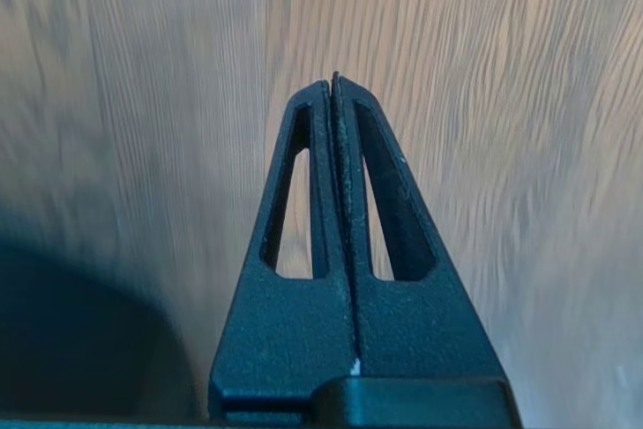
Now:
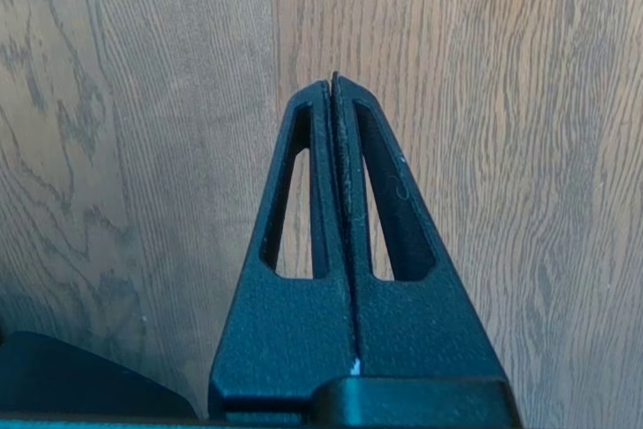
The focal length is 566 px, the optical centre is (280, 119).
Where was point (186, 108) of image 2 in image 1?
[168, 14]
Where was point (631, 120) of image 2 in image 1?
[637, 58]
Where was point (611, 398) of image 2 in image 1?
[570, 322]
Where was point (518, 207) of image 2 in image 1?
[507, 139]
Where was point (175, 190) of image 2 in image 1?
[155, 101]
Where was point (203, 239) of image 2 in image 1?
[182, 152]
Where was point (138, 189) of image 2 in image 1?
[115, 97]
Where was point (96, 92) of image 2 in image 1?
out of view
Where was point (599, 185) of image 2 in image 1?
[593, 123]
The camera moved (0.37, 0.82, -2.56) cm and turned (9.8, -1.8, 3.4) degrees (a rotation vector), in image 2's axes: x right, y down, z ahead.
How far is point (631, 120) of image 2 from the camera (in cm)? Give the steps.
In image 1: (637, 58)
Lens distortion: too large to triangulate
Depth ≈ 43.8 cm
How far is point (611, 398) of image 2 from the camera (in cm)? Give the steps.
In image 1: (570, 322)
Lens distortion: too large to triangulate
Depth ≈ 54.4 cm
